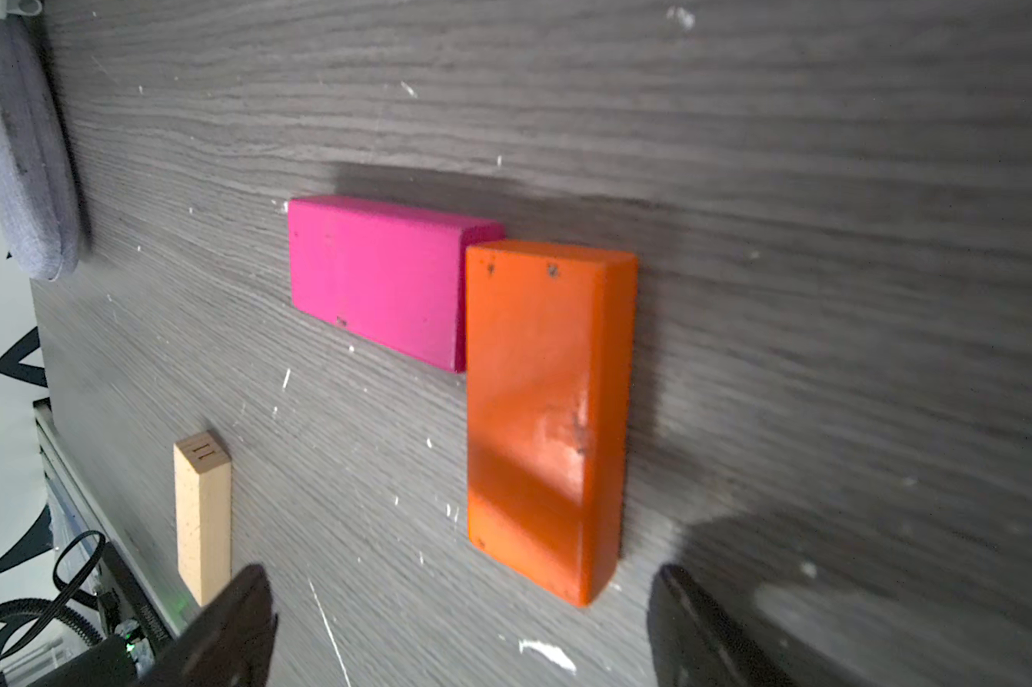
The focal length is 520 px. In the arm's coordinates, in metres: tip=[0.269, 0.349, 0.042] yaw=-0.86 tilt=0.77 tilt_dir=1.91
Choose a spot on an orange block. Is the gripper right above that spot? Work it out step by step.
Orange block: pixel (547, 419)
Where the gripper would land: (509, 556)
Error right in the image ≈ 0.007 m
Error up in the image ≈ 0.030 m
Image right, in the arm's axes = (cos(yaw), sin(yaw)) = (cos(-0.86), sin(-0.86)) = (0.652, -0.758)
Image up, in the arm's axes = (-sin(yaw), cos(yaw)) = (0.758, 0.652)
Move = error right · image right + error up · image up = 0.007 · (0.652, -0.758) + 0.030 · (0.758, 0.652) = (0.027, 0.014) m
Target = tip + move = (0.269, 0.349) + (0.027, 0.014) = (0.296, 0.363) m
Distance to move = √(0.027² + 0.014²) = 0.030 m
Lined up (within 0.02 m)? 0.030 ≥ 0.02, so no
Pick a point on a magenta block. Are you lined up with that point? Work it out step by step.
Magenta block: pixel (382, 278)
Where the gripper would land: (509, 556)
Error right in the image ≈ -0.036 m
Error up in the image ≈ 0.049 m
Image right, in the arm's axes = (cos(yaw), sin(yaw)) = (cos(-0.86), sin(-0.86)) = (0.652, -0.758)
Image up, in the arm's axes = (-sin(yaw), cos(yaw)) = (0.758, 0.652)
Move = error right · image right + error up · image up = -0.036 · (0.652, -0.758) + 0.049 · (0.758, 0.652) = (0.014, 0.059) m
Target = tip + move = (0.269, 0.349) + (0.014, 0.059) = (0.283, 0.408) m
Distance to move = √(0.014² + 0.059²) = 0.061 m
Lined up (within 0.02 m)? 0.061 ≥ 0.02, so no
